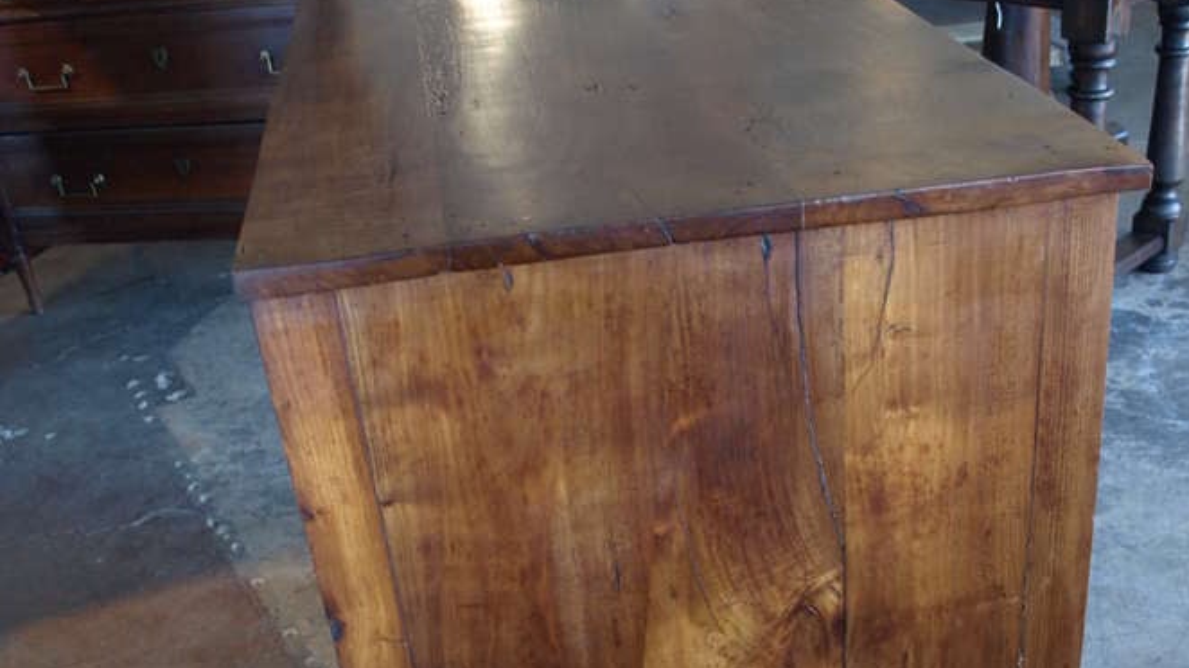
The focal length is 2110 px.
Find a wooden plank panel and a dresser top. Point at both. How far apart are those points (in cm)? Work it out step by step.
Wooden plank panel: pixel (525, 606), depth ≈ 155.2 cm
Dresser top: pixel (625, 106), depth ≈ 169.4 cm
Gap across the image ≈ 41.1 cm
Depth gap = 169.4 - 155.2 = 14.2 cm
Distance = √(gap across the image² + depth gap²) = √(41.1² + 14.2²) = 43.5 cm
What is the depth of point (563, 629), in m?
1.568
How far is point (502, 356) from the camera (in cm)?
144.6
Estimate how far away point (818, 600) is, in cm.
159.7
